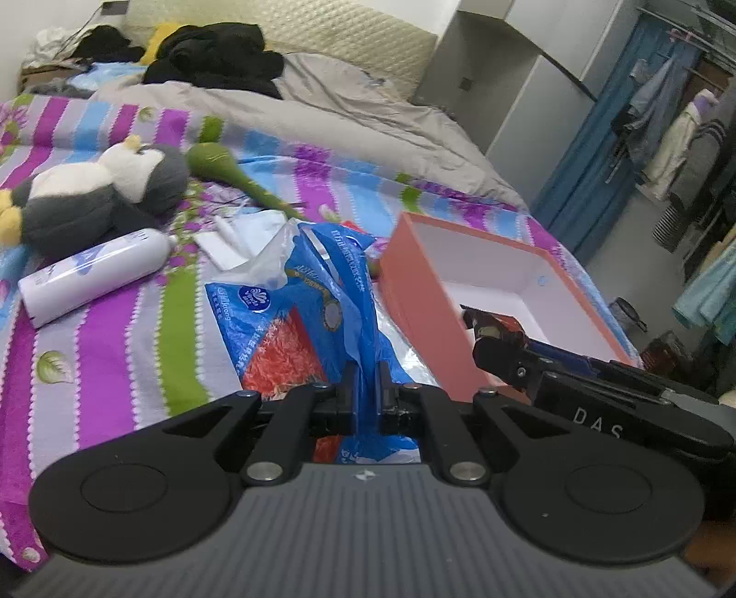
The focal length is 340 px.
the box at (423, 285) depth estimate: 16.2 inches.
the green plush stick at (221, 168)-to-point at (550, 117) depth gap: 50.8 inches.
point-to-point distance the white bottle at (92, 276)–the blue plastic tissue pack at (295, 318): 11.9 inches.
depth to the white bottle at (92, 276): 11.7 inches.
which nearer the point at (259, 248) or the blue plastic tissue pack at (295, 318): The blue plastic tissue pack at (295, 318).
depth of the point at (304, 162): 26.6 inches.
straight-line distance the box at (423, 285) to the green plush stick at (221, 168): 16.9 inches.
the point at (615, 393) depth from viewpoint: 4.0 inches.
